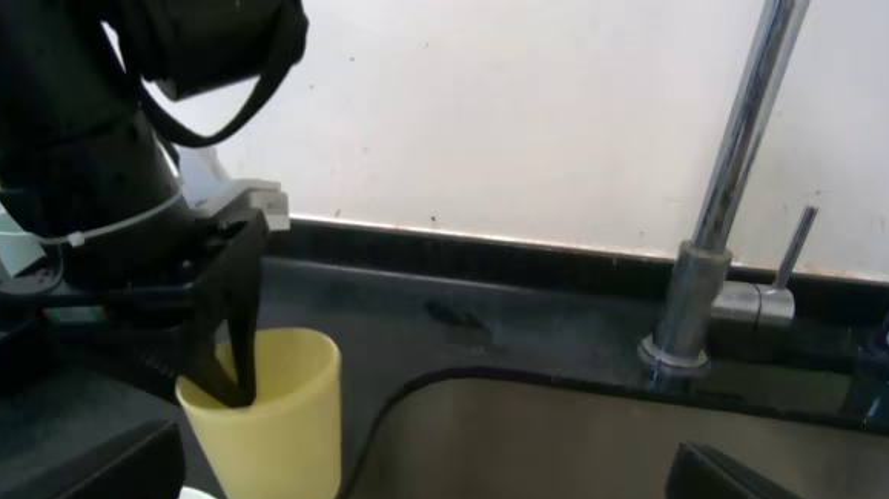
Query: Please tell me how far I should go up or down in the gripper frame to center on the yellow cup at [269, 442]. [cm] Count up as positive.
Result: -9.5
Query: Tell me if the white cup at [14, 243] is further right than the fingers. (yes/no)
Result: No.
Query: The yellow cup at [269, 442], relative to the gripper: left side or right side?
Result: left
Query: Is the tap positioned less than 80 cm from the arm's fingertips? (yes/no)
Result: Yes.
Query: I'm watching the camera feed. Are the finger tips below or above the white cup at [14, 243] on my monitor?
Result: Below.
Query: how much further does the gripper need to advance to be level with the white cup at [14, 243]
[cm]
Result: 26.1
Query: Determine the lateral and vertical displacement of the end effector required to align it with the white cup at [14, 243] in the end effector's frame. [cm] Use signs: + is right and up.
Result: (-31.1, -7.7)
